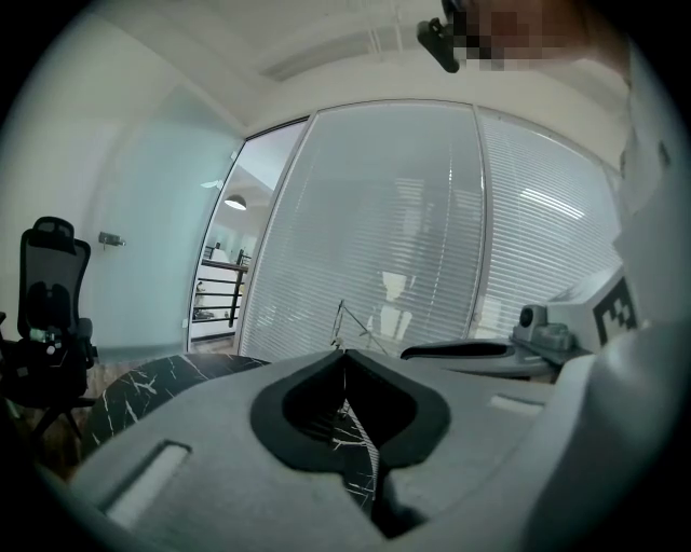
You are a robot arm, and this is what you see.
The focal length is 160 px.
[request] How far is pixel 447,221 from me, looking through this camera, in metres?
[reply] It's about 0.603 m away.
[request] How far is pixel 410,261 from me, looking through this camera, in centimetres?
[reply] Pixel 410,261 sits about 63.5 cm away.
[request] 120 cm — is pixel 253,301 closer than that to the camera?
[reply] Yes
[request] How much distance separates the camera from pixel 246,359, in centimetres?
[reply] Somewhere near 64.1 cm.
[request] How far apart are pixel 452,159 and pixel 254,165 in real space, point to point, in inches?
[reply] My estimate is 81.2 in.
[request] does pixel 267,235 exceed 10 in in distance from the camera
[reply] Yes
